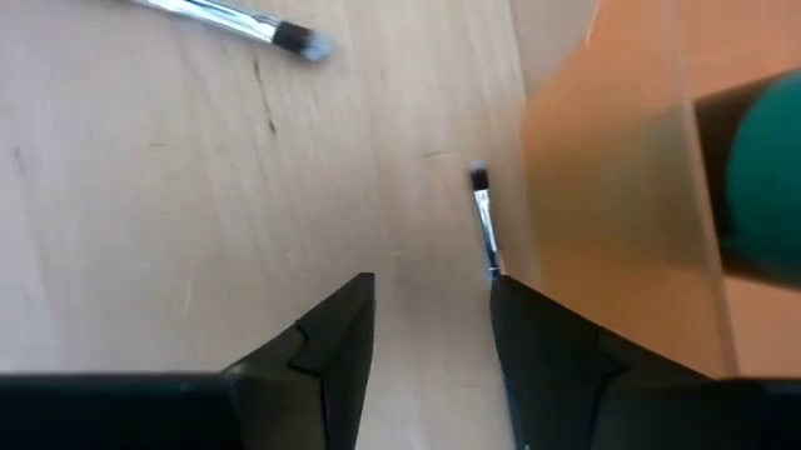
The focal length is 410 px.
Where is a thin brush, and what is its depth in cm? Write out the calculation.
Pixel: (479, 180)
Edges: (476, 161), (494, 277)
Span in the image = √((494 − 476)² + (277 − 161)²) = 117 px
Real span ≈ 3.0 cm
Distance from the camera = focal length × real span / span in the image = 410 × 3.0 / 117 = 10.5 cm
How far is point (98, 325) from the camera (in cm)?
9.6
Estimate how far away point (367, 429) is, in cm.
10.5
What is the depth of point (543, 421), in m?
0.076
